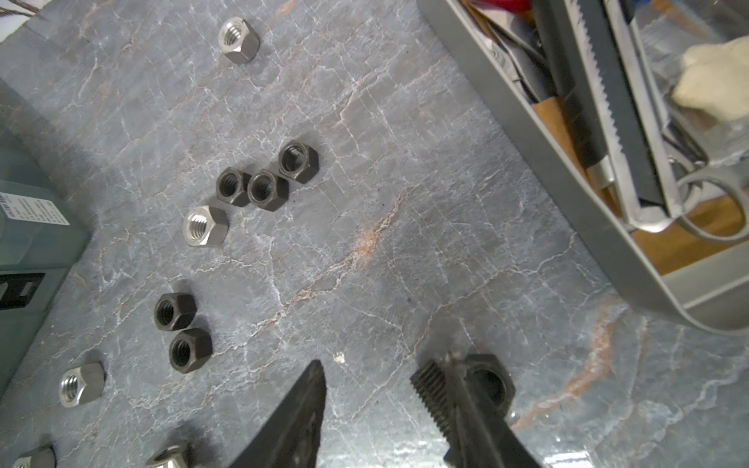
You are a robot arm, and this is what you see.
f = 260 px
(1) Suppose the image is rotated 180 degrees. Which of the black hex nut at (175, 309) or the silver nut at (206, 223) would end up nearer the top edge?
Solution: The black hex nut
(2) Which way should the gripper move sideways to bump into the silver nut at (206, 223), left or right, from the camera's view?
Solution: Left
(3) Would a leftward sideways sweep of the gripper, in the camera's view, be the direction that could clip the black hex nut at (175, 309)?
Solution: Yes
